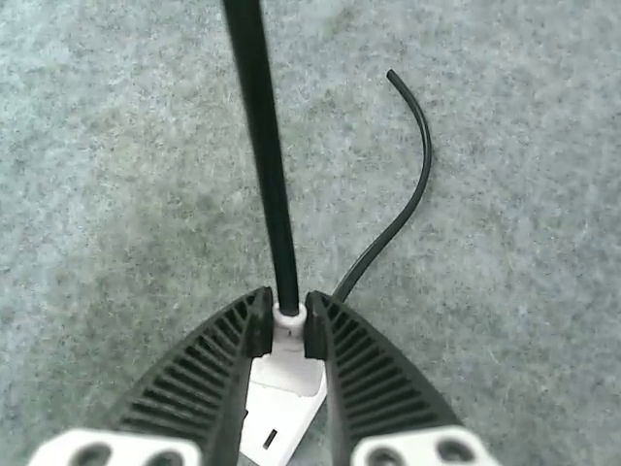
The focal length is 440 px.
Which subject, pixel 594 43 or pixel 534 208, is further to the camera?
pixel 594 43

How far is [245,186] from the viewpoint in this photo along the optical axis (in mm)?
198

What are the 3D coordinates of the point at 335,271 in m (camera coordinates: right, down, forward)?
(0.006, 0.016, 0.182)

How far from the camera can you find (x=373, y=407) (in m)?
0.086

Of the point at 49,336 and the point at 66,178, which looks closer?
the point at 49,336

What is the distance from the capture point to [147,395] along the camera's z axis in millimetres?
85

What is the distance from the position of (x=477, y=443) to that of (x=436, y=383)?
9.5cm

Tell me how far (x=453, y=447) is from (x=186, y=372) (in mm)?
53

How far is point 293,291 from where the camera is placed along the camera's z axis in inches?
4.68

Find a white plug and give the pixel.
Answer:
[283, 393]

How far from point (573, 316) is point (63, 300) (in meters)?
0.209

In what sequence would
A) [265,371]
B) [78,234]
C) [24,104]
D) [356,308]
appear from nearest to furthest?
[265,371] → [356,308] → [78,234] → [24,104]

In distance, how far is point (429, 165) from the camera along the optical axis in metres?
0.190

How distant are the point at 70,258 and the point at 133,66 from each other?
0.336ft

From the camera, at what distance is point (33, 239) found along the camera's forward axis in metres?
0.200

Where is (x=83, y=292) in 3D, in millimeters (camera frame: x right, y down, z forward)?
(-102, 26, 190)

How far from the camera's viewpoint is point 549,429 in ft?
0.516

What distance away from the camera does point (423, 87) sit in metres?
0.205
